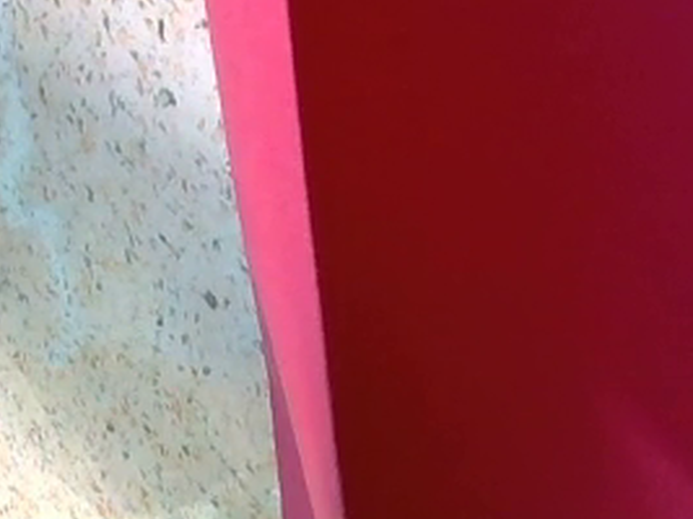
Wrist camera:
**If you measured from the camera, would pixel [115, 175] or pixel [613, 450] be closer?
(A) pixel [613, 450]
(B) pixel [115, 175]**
A

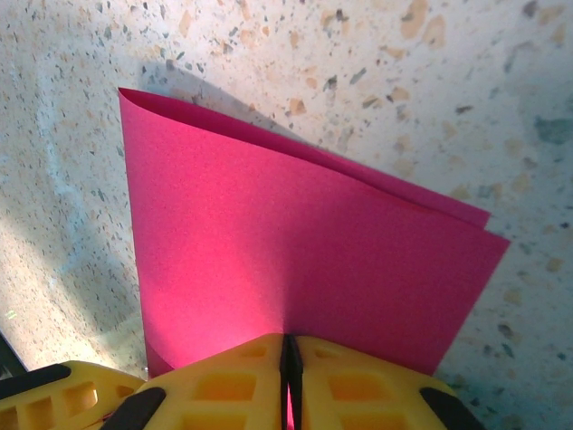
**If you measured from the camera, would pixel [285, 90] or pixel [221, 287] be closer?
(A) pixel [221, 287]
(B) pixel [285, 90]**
B

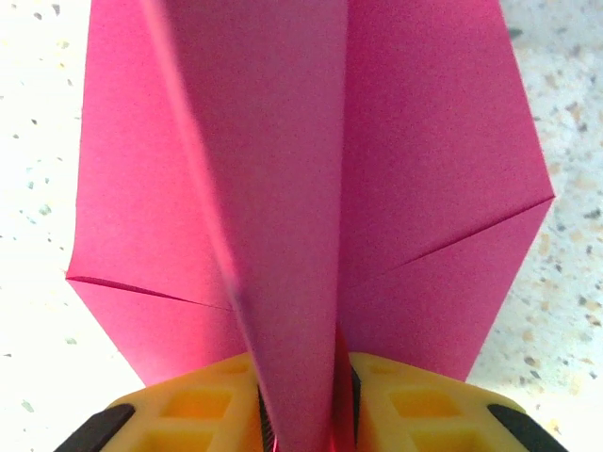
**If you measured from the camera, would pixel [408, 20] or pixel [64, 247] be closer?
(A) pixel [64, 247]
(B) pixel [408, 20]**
B

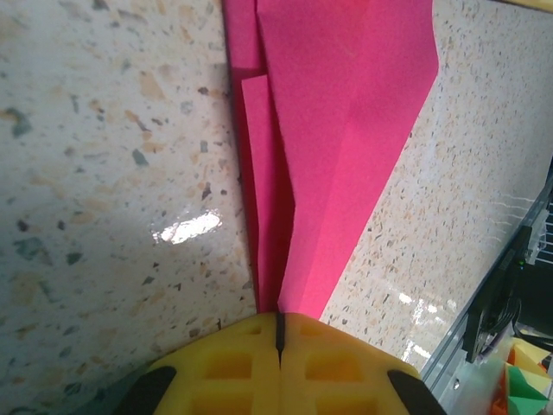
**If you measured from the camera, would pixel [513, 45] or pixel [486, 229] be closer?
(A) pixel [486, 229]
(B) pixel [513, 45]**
B

